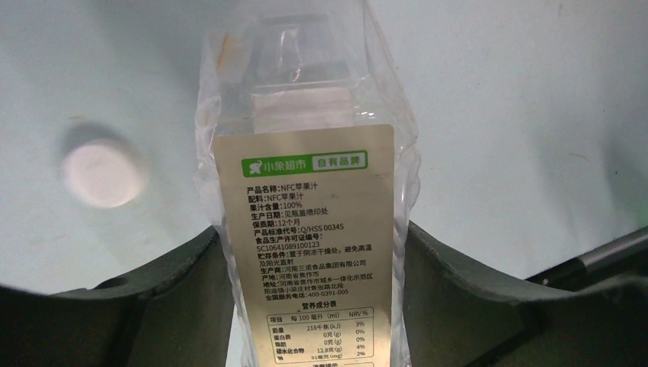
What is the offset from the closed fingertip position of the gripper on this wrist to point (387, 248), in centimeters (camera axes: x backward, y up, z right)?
(4.2, -0.3, 2.2)

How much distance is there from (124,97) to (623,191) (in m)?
0.332

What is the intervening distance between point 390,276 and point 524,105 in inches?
6.31

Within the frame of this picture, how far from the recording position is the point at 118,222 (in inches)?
8.27

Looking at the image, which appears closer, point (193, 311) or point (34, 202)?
point (193, 311)

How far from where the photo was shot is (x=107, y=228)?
21.1 centimetres

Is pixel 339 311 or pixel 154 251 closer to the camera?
pixel 339 311

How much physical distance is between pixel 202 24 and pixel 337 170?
13.3 cm

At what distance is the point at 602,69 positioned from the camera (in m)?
0.200

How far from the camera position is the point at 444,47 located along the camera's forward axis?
0.189 meters

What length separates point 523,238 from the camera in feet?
0.776

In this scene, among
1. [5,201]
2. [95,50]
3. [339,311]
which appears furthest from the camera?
[5,201]

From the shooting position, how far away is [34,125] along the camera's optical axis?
187mm

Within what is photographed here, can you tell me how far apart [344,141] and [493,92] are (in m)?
0.149

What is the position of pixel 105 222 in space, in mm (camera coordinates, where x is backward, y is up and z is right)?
(-209, -25, -142)

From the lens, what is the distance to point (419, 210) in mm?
223

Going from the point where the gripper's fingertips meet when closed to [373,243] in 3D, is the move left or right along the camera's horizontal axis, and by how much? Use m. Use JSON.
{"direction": "right", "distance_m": 0.018}

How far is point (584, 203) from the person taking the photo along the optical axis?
0.757ft

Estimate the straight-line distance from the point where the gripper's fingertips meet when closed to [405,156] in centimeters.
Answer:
8.7

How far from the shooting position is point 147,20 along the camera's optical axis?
173 mm

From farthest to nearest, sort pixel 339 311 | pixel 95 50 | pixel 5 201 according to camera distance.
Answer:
pixel 5 201
pixel 95 50
pixel 339 311

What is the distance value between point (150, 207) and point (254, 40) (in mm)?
122

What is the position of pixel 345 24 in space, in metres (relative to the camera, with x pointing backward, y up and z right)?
(-0.180, 0.088, 0.010)

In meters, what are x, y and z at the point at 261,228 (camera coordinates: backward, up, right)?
(-0.103, -0.014, -0.020)

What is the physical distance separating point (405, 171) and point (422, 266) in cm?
12.2

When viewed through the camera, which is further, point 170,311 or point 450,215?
point 450,215

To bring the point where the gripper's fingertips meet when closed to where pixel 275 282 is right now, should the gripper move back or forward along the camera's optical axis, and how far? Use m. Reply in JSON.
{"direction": "back", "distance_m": 0.041}
